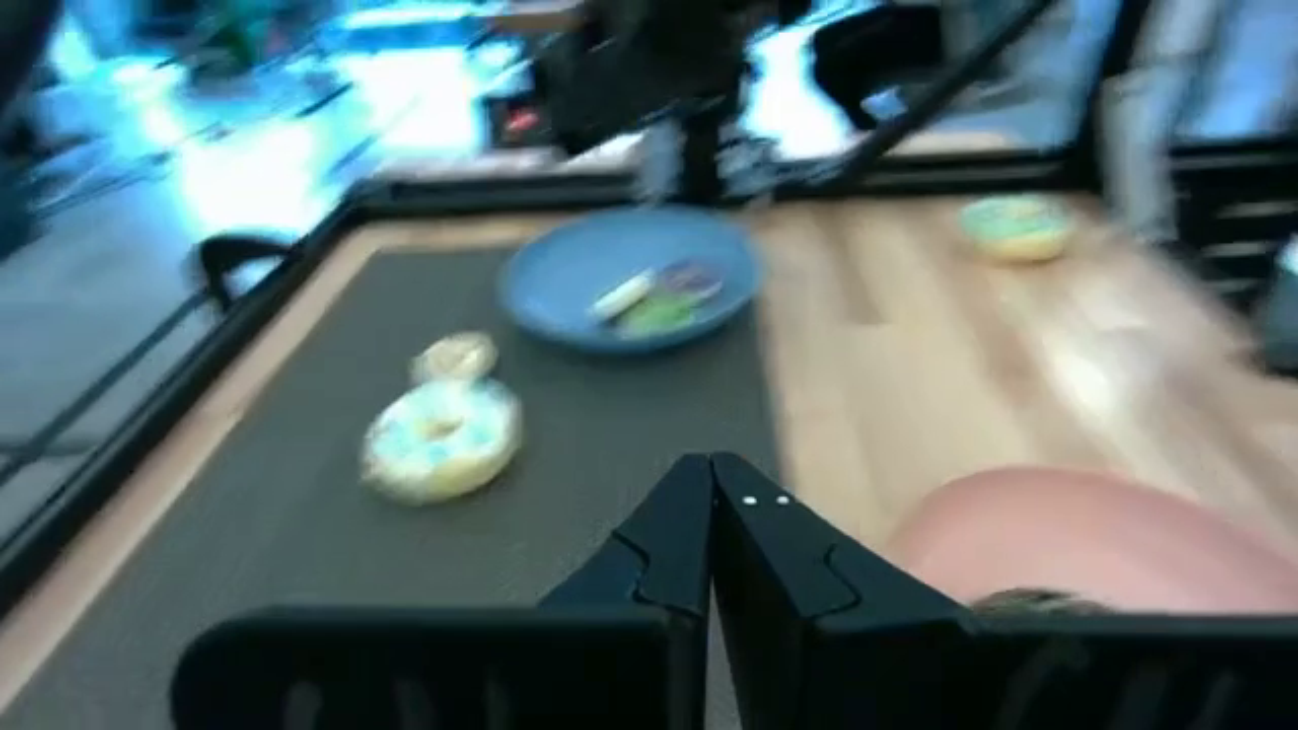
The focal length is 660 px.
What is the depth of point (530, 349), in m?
0.49
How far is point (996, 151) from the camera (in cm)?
71.0
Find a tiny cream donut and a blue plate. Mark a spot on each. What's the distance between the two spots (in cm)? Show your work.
Tiny cream donut: pixel (443, 436), depth ≈ 37.3 cm
Blue plate: pixel (615, 244), depth ≈ 58.9 cm
Gap in the image plane ≈ 17.3 cm
Depth gap = 58.9 − 37.3 = 21.6 cm
Straight-line distance = √(gap in the image plane² + depth gap²) = √(17.3² + 21.6²) = 27.7 cm
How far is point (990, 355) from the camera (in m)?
0.45
